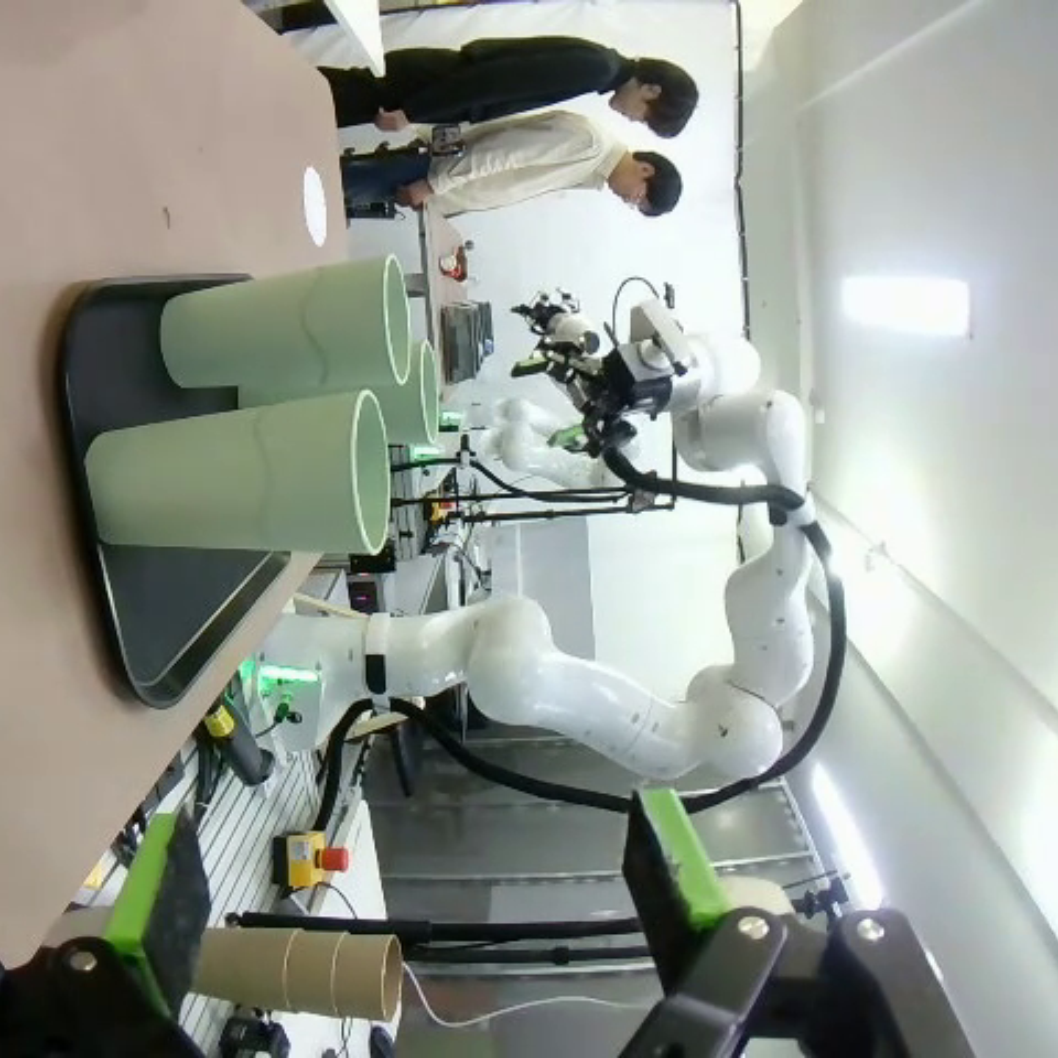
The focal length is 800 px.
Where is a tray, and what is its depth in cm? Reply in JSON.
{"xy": [170, 605], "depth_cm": 50.6}
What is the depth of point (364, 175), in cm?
231.2
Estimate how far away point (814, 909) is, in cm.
66.7
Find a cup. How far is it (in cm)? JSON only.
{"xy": [283, 474], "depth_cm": 37.8}
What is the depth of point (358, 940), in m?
0.67
